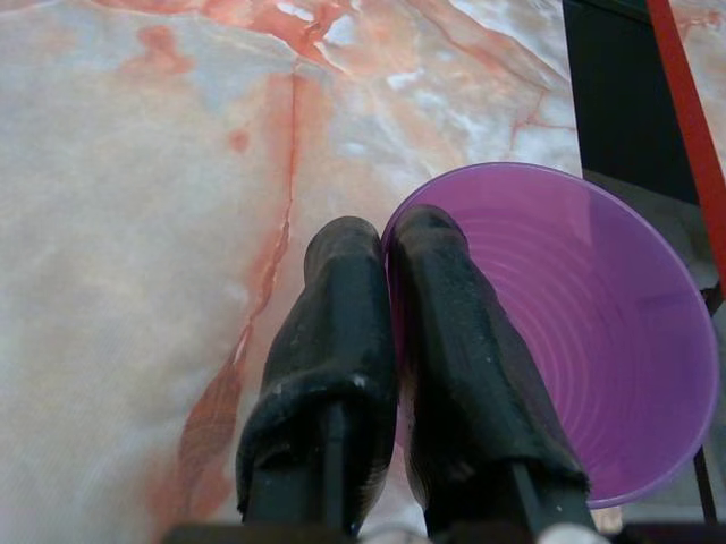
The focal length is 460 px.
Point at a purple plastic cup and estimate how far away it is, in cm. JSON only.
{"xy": [606, 306], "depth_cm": 12.8}
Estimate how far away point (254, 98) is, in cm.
24.2
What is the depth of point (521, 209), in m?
0.132
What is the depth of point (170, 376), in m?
0.159
